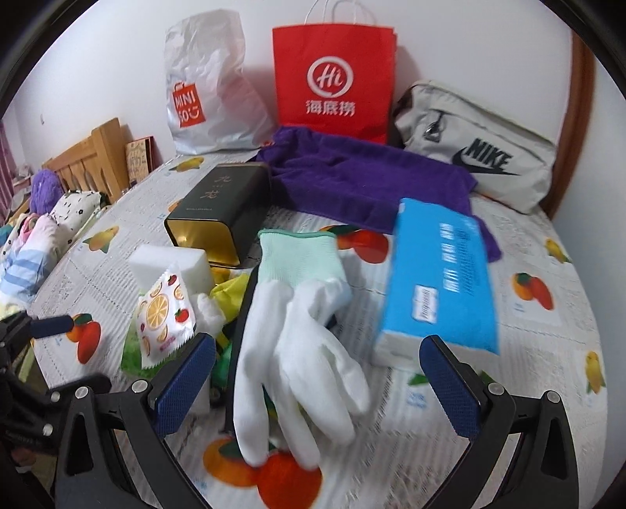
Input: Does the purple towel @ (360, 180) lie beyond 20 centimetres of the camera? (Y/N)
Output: Y
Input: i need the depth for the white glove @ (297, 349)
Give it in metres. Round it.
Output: roughly 0.13 metres
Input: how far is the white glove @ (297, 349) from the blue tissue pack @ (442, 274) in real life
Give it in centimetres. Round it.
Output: roughly 11 centimetres
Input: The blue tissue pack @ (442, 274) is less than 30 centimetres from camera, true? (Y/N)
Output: Y
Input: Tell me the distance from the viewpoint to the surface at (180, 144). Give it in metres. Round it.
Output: roughly 0.46 metres
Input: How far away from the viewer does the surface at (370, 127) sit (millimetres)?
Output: roughly 403 millimetres
